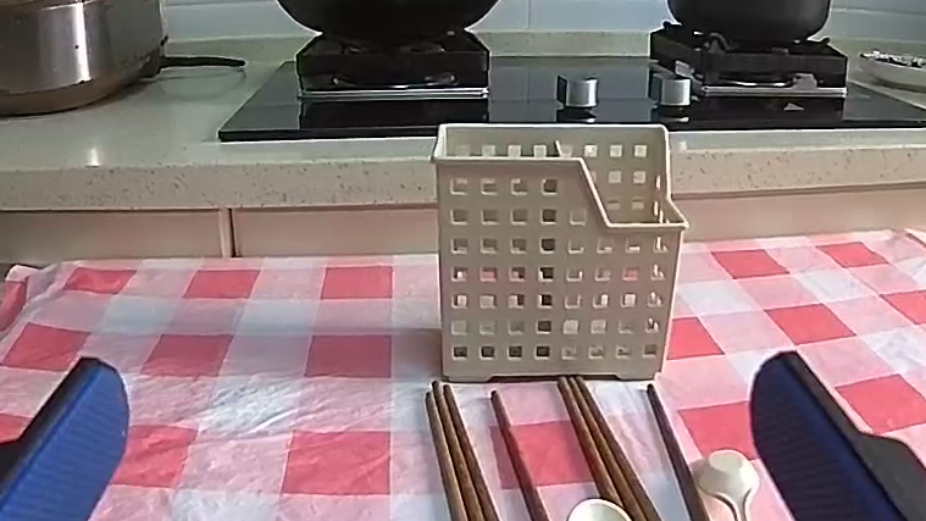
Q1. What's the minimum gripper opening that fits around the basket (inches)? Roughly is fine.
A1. 6 inches

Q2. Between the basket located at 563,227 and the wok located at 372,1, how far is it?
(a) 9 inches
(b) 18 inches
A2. b

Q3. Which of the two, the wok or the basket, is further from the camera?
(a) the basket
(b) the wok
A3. b

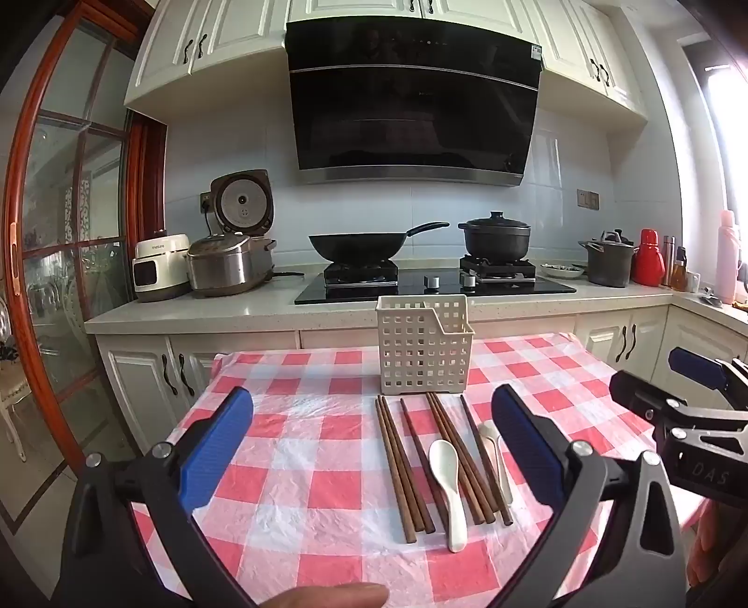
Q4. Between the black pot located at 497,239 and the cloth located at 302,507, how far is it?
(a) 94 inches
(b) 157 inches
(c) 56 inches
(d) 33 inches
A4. d

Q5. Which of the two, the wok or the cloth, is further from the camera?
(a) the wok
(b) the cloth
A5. a

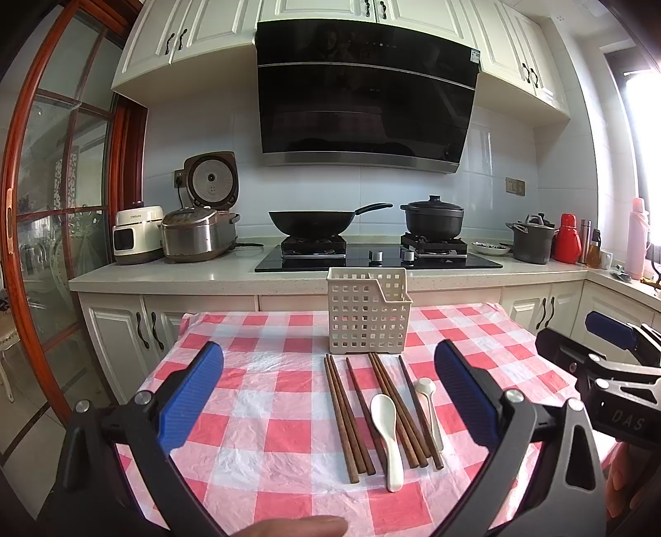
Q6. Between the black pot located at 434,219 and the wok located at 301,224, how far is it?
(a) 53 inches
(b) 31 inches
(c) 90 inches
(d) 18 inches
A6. d

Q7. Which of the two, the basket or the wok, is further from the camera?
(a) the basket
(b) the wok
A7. b

